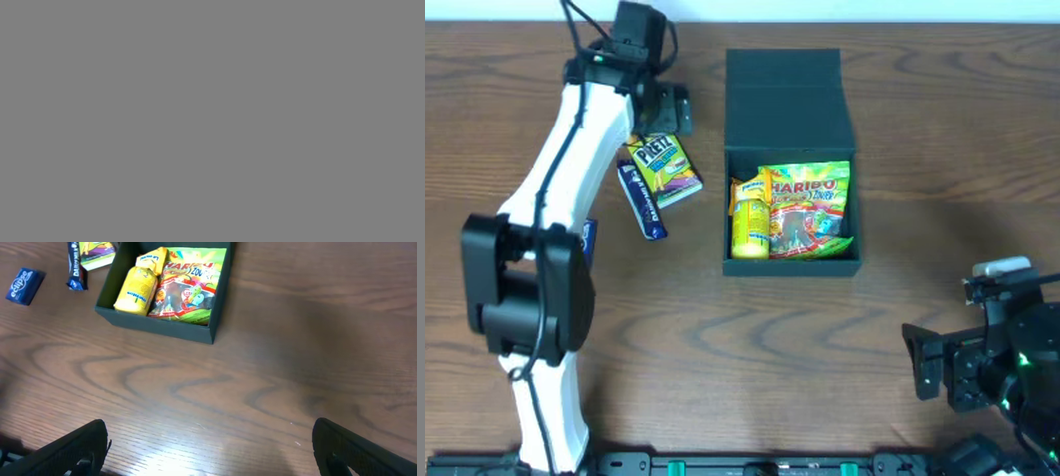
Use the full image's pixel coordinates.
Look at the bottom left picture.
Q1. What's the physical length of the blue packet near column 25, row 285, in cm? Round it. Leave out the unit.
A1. 8

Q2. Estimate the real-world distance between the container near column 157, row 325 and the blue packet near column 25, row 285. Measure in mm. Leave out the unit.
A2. 314

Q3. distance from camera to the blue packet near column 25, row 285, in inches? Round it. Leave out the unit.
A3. 17

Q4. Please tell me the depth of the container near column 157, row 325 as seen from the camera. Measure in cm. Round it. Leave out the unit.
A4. 36

